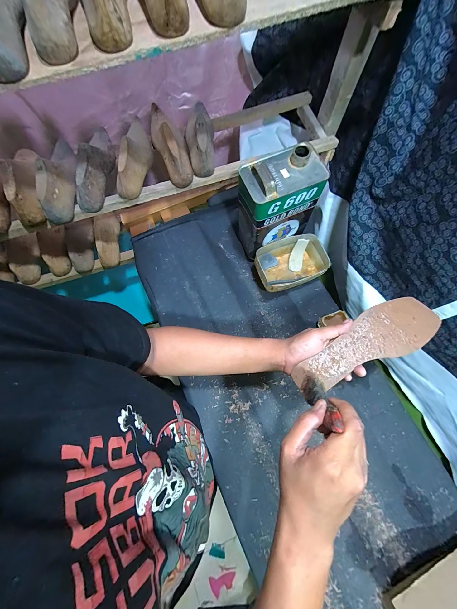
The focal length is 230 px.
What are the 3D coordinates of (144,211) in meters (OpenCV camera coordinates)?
(-0.266, -0.292, 0.717)

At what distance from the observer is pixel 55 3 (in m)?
0.298

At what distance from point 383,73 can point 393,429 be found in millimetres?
766

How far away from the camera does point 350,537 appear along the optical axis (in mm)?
463

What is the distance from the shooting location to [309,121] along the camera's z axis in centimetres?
62.8

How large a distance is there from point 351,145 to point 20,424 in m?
0.826

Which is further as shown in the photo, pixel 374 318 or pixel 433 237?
pixel 433 237

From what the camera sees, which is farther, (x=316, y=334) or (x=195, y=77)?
(x=195, y=77)

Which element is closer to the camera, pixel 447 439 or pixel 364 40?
pixel 364 40

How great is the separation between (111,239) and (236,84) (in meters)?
0.669

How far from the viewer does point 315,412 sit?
257 mm

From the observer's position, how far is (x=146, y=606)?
179 mm

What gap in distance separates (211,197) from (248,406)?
640 mm

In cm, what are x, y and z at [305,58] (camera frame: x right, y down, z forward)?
(19.7, -62.9, 59.7)

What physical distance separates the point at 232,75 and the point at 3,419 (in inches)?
41.07

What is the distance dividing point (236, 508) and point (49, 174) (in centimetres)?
80.6

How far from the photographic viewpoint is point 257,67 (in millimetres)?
682

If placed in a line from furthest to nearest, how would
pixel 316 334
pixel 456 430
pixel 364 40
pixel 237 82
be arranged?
pixel 237 82 → pixel 456 430 → pixel 364 40 → pixel 316 334

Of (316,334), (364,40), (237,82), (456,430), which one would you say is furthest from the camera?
(237,82)

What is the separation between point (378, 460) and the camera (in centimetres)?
51.8

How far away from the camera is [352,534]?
0.464 metres

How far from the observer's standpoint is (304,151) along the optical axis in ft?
1.599

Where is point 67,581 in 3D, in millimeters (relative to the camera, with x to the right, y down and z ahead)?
(-104, 178, 143)
